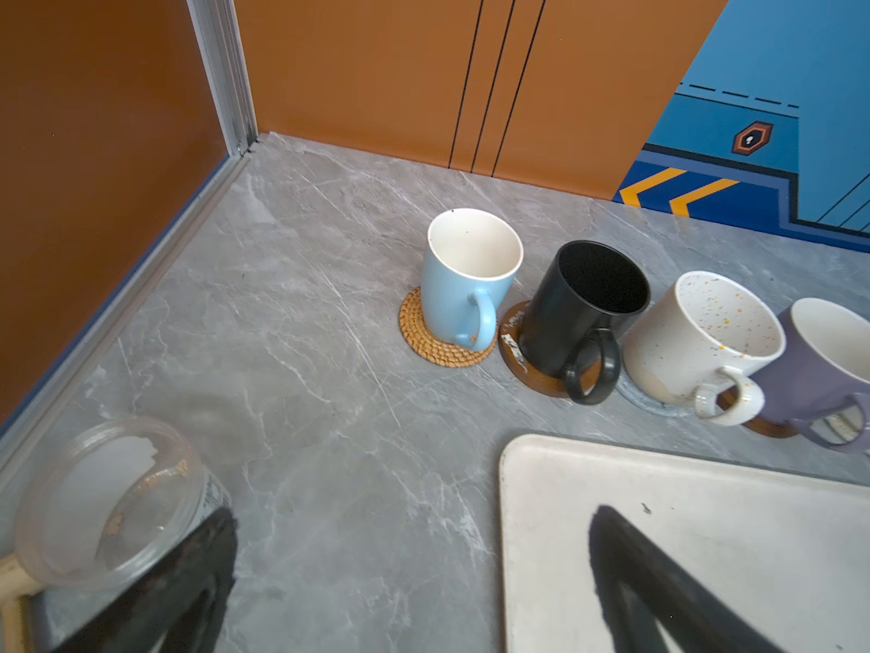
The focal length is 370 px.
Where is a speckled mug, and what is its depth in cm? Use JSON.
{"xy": [718, 352], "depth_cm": 28.9}
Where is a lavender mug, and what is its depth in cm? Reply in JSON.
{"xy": [813, 373], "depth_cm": 30.5}
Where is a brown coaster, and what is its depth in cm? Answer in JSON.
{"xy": [446, 355], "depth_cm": 36.5}
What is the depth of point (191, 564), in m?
0.076
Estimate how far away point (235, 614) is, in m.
0.236
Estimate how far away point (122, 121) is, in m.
0.386
